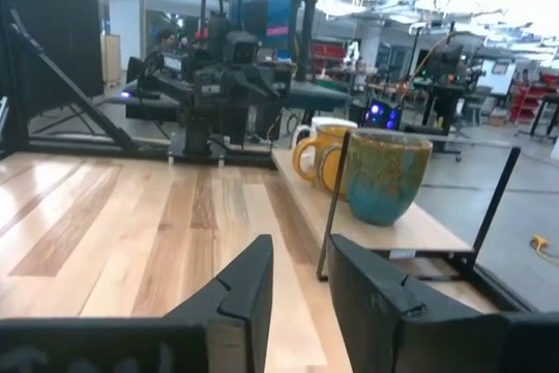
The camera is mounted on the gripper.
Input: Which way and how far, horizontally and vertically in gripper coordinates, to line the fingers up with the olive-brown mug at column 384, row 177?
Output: 13.4 cm to the right; 7.8 cm down
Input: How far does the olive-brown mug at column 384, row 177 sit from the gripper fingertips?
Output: 33.7 cm
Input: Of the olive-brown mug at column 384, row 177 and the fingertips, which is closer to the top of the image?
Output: the olive-brown mug at column 384, row 177
